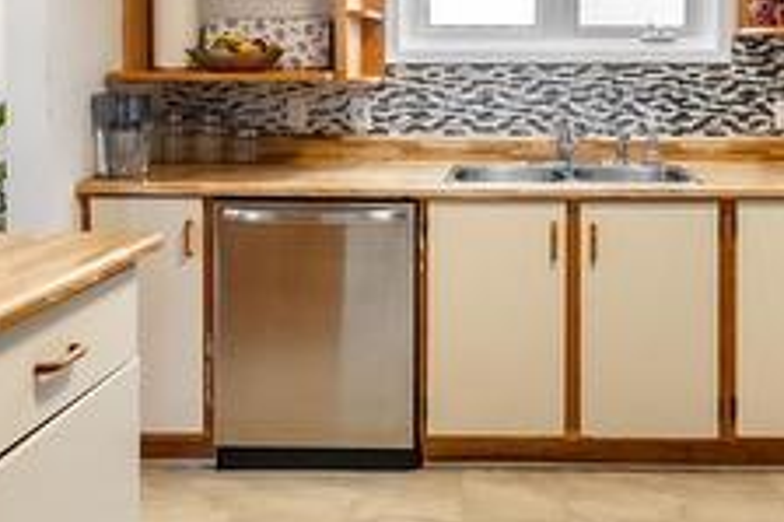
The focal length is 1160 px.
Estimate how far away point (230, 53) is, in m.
3.905
